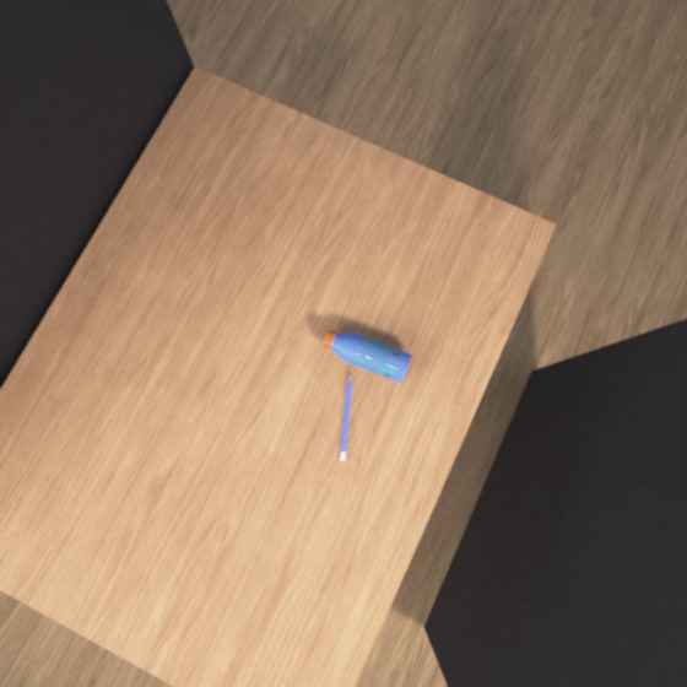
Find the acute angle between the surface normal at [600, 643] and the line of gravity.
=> roughly 90 degrees
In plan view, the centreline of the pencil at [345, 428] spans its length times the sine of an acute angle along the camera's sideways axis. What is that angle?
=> roughly 7 degrees
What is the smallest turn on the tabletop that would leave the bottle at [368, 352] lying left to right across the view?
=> roughly 21 degrees
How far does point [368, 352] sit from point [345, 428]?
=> roughly 0.12 m
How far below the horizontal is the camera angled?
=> roughly 80 degrees
